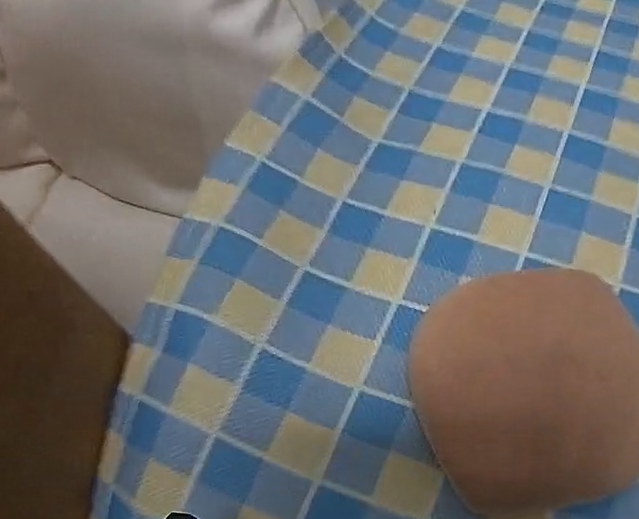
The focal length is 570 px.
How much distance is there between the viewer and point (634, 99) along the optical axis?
177mm

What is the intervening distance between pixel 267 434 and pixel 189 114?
4.62 inches

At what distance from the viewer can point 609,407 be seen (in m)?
0.11

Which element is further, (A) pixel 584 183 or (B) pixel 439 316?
(A) pixel 584 183

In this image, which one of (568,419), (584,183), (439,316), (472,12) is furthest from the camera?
(472,12)

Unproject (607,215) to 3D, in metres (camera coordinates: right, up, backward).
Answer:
(0.084, 0.015, -0.155)

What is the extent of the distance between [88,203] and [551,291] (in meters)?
0.22

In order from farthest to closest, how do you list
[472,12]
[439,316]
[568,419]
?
1. [472,12]
2. [439,316]
3. [568,419]

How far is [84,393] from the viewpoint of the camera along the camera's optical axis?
0.15 m

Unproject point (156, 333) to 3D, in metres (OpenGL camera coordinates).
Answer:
(-0.045, -0.019, -0.152)

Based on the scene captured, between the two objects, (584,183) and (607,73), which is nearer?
(584,183)

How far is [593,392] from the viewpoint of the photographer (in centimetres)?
11.7

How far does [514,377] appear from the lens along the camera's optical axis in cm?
12.3

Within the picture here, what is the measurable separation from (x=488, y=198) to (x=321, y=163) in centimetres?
5.2

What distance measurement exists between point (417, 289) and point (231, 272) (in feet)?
0.17

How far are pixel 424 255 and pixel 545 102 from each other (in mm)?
75

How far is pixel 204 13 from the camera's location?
0.573 feet

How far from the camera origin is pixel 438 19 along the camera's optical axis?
0.21m

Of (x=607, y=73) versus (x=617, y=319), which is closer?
(x=617, y=319)

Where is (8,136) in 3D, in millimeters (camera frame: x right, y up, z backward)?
(-170, 72, -273)

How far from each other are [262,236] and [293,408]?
50mm

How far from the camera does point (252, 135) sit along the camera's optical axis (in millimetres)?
176

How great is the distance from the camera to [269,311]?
0.15 metres
